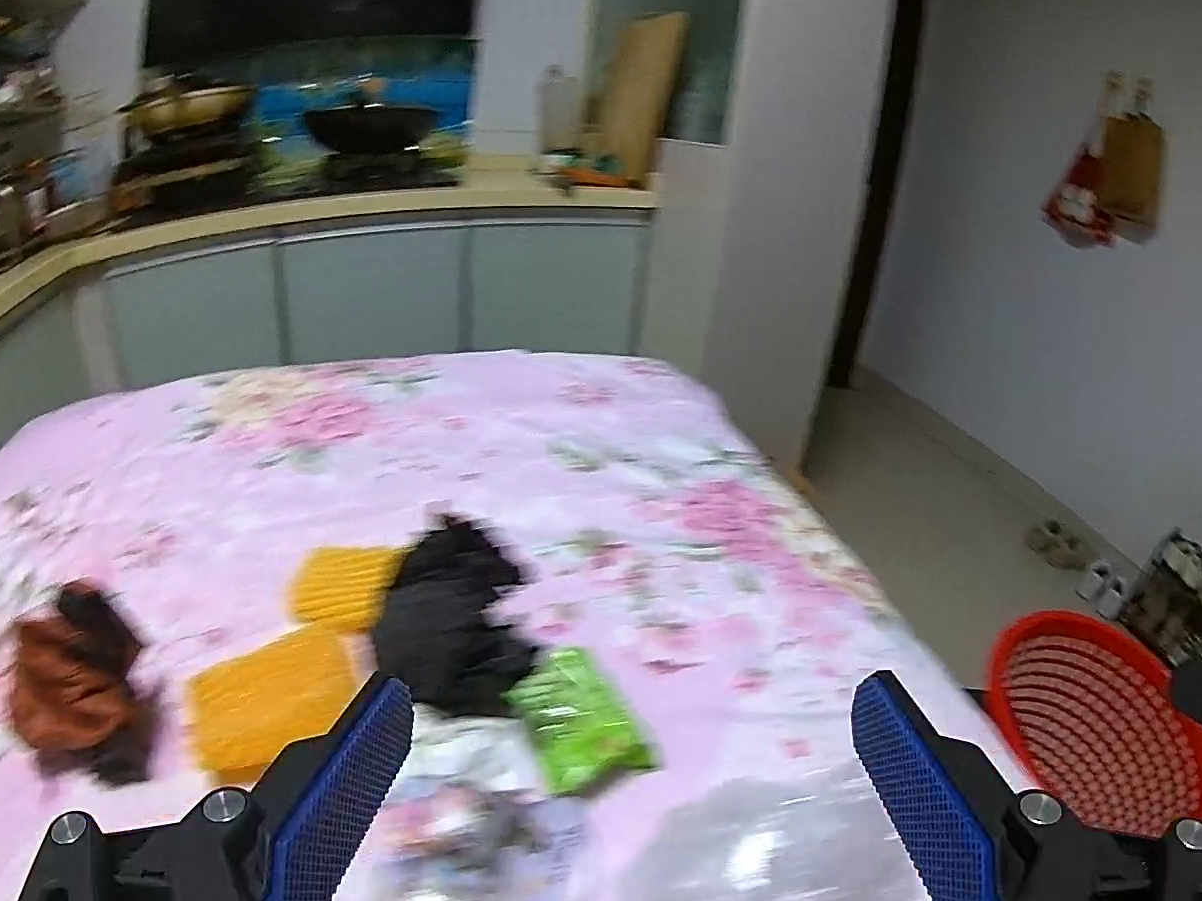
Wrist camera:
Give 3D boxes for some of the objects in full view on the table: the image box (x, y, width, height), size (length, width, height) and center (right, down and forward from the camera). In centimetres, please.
- black cloth: [372, 517, 166, 199], [6.1, 5.7, 5.4], [-5.5, 7.3, 23.3] cm

